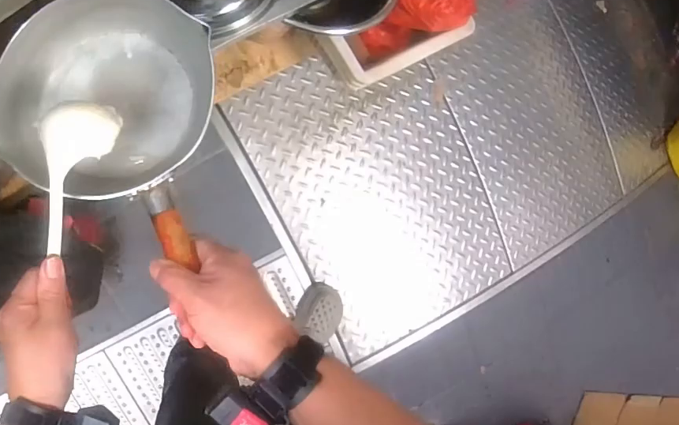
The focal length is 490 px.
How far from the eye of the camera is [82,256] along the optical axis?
0.929 m

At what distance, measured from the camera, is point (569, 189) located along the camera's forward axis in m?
1.417

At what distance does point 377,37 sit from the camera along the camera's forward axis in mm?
917

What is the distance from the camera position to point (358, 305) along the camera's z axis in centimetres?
133.7

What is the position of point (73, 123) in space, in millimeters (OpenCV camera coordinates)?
(-189, -72, 317)

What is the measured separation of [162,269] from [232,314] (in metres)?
0.076

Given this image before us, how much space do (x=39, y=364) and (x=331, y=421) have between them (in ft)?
0.765

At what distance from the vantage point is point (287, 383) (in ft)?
1.094

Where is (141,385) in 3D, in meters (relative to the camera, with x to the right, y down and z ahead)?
(-0.532, 0.475, 1.184)

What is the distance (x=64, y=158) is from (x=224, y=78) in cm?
75.9

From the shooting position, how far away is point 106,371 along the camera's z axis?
46.82 inches

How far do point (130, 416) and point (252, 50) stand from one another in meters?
1.041

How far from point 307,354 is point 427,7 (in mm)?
716

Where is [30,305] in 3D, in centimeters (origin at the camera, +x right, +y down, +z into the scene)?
(-23.9, 6.9, 31.8)

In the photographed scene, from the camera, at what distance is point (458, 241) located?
137.6 centimetres

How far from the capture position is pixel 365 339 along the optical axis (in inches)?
53.00

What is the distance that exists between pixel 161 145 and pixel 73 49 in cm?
14.4

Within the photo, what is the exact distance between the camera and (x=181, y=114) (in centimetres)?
46.2
